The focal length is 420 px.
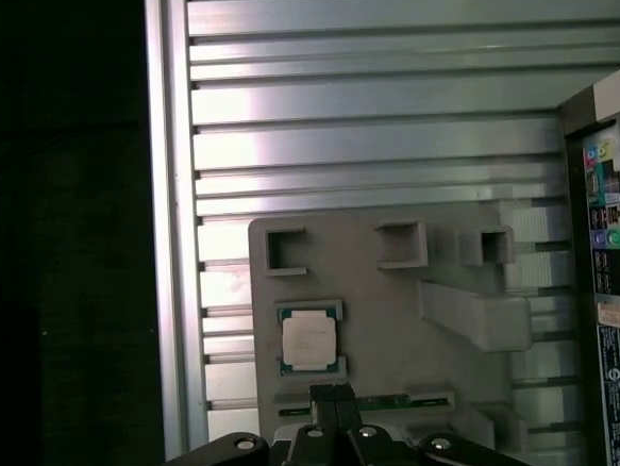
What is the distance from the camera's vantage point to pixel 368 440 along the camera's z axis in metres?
0.107

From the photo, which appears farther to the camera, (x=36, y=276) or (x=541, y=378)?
(x=36, y=276)

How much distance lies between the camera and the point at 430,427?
13.93 inches

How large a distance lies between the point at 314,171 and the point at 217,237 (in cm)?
10.2

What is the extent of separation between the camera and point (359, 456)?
0.100 m

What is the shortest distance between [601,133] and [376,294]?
0.221 m

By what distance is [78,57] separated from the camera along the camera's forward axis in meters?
1.200

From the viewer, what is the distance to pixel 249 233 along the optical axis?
361 mm

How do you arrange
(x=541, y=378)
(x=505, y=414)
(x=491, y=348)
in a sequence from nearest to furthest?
(x=491, y=348), (x=505, y=414), (x=541, y=378)

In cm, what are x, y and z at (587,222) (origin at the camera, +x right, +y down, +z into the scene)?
(23.5, -0.9, 35.6)

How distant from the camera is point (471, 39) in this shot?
0.379m

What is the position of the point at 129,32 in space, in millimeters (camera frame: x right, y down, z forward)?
(-521, -578, 1207)

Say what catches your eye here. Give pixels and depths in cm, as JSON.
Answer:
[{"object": "cpu", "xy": [308, 340], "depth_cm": 34.2}, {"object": "tray", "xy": [383, 319], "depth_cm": 36.0}]

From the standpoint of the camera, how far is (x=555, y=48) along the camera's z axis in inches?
14.98

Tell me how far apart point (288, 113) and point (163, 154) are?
0.115m

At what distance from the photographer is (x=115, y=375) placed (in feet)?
3.822

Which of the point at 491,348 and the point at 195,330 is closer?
the point at 491,348

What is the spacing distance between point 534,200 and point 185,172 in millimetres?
309
